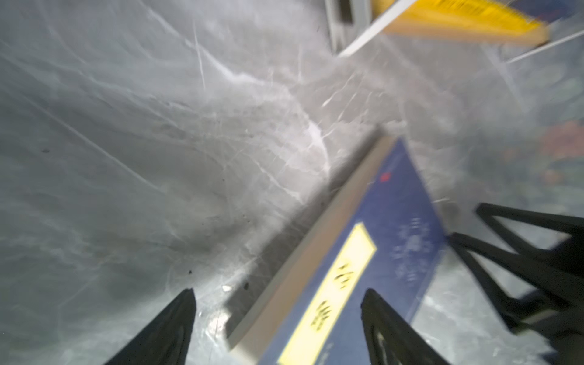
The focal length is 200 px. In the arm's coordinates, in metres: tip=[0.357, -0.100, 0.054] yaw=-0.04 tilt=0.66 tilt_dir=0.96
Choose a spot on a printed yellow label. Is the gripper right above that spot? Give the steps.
Printed yellow label: pixel (315, 326)
Spot straight below the gripper: (253, 273)
Error right in the picture ≈ 0.031 m
Error up in the picture ≈ -0.026 m
Picture right, in the arm's axes = (cos(yaw), sin(yaw)) = (cos(-0.04), sin(-0.04)) = (0.999, -0.040)
Picture up, in the arm's axes = (-sin(yaw), cos(yaw)) = (0.040, 0.999)
Move = error right · picture right + error up · picture up = 0.031 · (0.999, -0.040) + (-0.026) · (0.040, 0.999) = (0.030, -0.027) m
Target = tip + move = (0.357, -0.100) + (0.030, -0.027) = (0.387, -0.127) m
Length of the move = √(0.030² + (-0.027)²) = 0.040 m
Lined up (within 0.02 m)? 0.040 ≥ 0.02, so no
